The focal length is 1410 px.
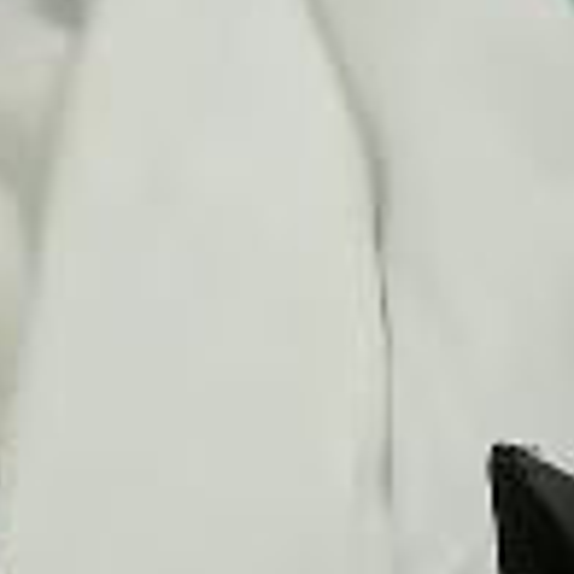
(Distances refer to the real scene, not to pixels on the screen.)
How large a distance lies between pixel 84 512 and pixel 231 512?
0.124ft

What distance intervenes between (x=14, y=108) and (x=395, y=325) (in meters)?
0.118

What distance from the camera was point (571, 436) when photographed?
1.332ft

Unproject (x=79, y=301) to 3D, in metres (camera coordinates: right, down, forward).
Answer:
(-0.050, 0.004, 0.338)

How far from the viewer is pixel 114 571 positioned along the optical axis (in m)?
0.339

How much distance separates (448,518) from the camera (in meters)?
0.383

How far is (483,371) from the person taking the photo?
389 mm

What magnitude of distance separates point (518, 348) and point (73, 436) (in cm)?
13.0

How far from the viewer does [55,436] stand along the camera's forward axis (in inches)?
13.22

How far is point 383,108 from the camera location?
0.380 m

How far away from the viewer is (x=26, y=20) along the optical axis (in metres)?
0.337

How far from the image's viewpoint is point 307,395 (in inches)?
14.32

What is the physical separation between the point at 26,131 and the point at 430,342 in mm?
123

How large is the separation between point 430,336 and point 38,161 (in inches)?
4.58

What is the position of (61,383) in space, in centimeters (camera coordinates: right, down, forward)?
(-5.4, 2.3, 33.7)

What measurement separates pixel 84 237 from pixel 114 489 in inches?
2.42

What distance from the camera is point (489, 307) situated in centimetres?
39.0

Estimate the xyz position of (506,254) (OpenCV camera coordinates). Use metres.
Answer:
(0.061, -0.009, 0.393)
